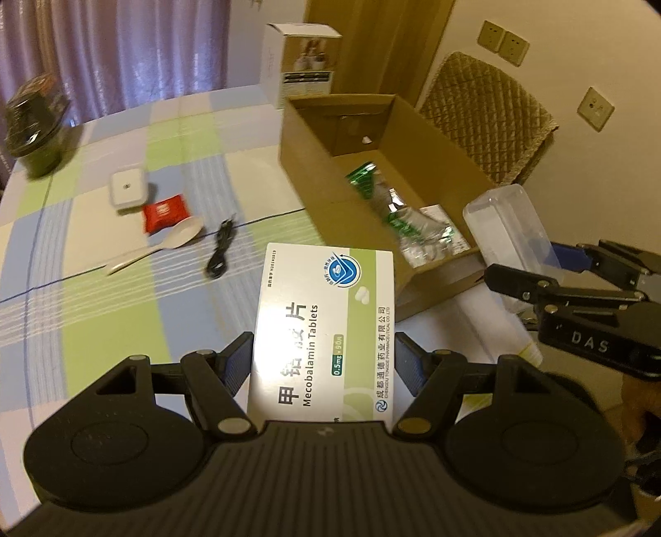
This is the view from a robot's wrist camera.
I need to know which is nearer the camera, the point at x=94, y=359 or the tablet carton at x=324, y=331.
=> the tablet carton at x=324, y=331
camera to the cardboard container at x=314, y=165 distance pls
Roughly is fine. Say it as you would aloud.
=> thirty-eight centimetres
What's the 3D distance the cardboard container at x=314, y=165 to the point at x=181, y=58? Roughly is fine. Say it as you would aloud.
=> one hundred thirty-five centimetres
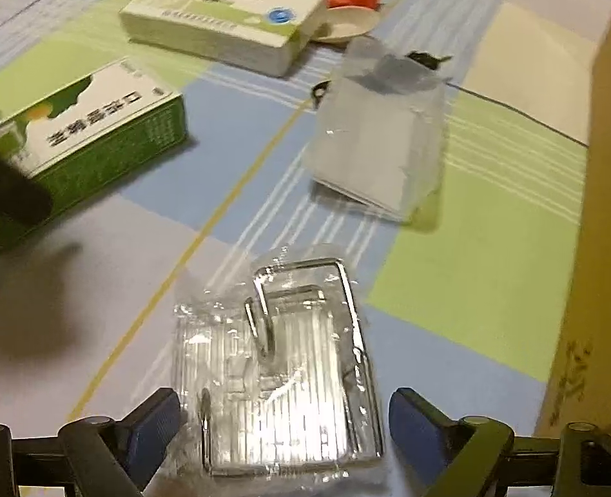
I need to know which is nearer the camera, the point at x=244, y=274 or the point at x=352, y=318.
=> the point at x=352, y=318
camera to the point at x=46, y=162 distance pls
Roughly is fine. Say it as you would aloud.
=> nineteen centimetres
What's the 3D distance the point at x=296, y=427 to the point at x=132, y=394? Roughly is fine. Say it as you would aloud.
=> seven centimetres
